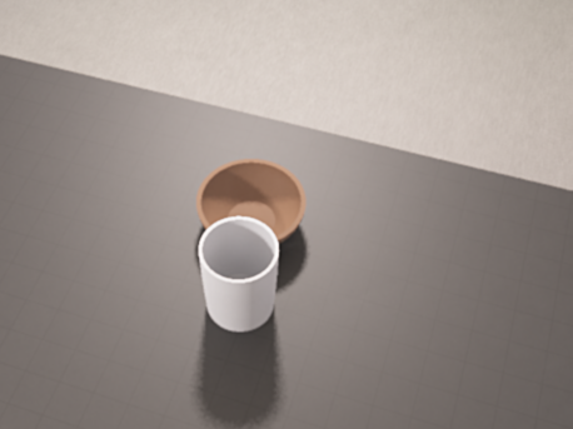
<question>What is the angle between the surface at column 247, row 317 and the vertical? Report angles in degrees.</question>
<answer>about 3 deg</answer>
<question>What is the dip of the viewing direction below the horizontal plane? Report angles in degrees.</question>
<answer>about 53 deg</answer>
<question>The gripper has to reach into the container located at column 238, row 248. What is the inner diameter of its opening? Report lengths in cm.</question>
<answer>about 6.8 cm</answer>
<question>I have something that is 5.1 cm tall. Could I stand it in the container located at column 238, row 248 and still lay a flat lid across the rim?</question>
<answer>yes</answer>
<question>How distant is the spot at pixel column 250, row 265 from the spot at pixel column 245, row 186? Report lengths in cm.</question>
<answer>about 10.5 cm</answer>
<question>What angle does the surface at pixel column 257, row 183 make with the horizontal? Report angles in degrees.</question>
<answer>about 45 deg</answer>
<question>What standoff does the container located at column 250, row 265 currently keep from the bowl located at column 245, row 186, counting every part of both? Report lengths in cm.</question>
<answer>about 0.7 cm</answer>
